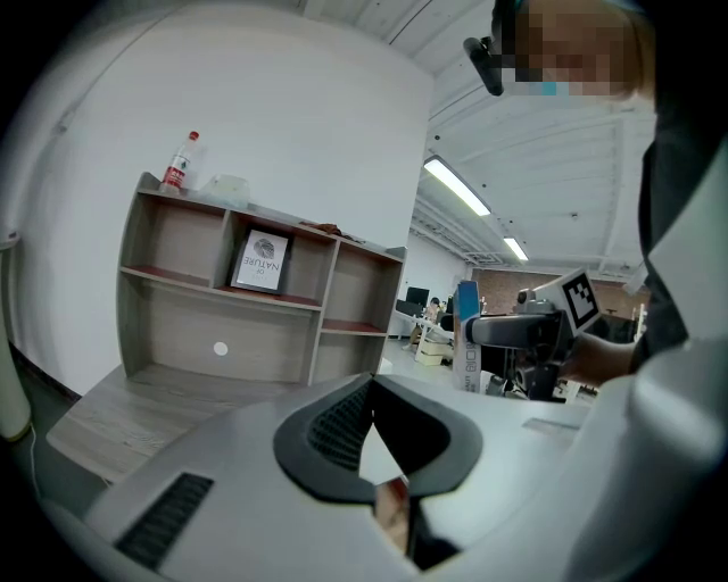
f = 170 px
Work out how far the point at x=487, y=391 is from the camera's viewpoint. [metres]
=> Estimated at 1.99 m.
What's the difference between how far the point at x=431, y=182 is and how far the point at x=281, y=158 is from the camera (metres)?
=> Close to 1.77 m.
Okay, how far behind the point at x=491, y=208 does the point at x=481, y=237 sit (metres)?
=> Estimated 1.04 m.
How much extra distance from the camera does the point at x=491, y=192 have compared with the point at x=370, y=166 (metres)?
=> by 1.38 m
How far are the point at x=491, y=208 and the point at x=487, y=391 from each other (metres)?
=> About 2.94 m.
